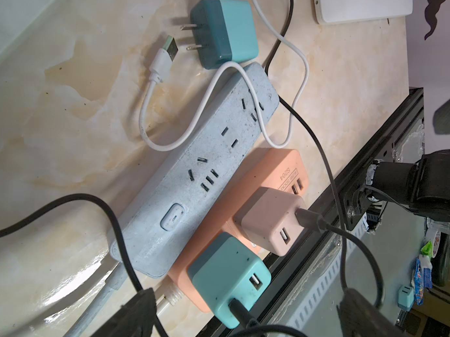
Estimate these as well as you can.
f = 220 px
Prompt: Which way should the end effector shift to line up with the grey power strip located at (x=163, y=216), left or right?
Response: left

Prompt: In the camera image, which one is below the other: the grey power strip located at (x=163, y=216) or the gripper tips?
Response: the gripper tips

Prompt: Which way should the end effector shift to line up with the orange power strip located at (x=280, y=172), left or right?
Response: right

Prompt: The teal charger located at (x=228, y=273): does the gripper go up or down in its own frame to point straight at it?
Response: down

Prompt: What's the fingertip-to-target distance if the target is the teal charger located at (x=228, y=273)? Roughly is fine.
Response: 4cm

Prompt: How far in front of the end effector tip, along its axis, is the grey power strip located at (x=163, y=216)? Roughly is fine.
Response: 6cm

